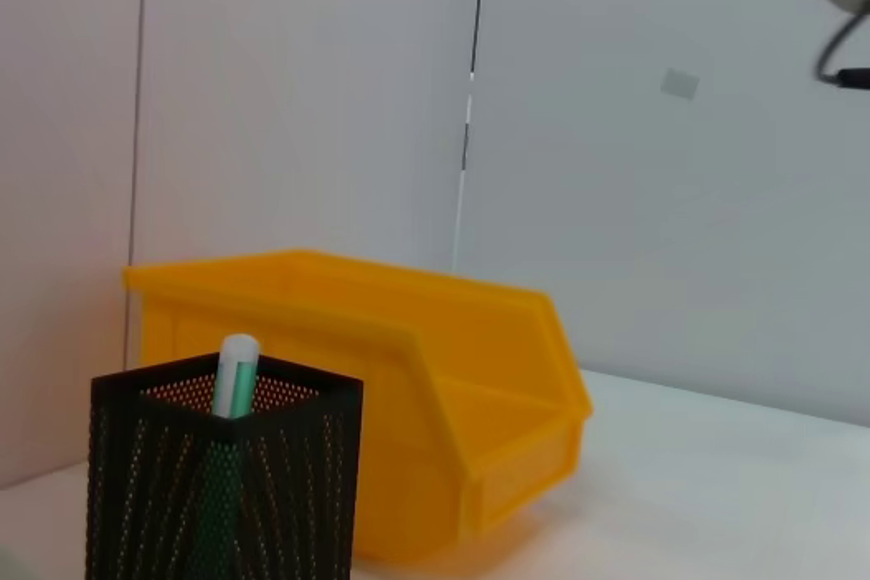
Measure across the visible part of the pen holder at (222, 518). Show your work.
True size ~ 9.5 cm
Edge pixels: (88, 500), (353, 509)
Size in pixels = sqrt((353 - 88)**2 + (509 - 500)**2) = 265 px
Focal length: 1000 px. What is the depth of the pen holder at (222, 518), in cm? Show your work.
Distance = focal length * true size / size in pixels = 1000 * 9.5 / 265 = 35.8 cm
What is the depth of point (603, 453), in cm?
67.4
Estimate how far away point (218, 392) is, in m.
0.41
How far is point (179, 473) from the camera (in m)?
0.34
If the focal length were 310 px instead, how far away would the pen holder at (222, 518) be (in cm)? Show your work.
Distance = focal length * true size / size in pixels = 310 * 9.5 / 265 = 11.1 cm
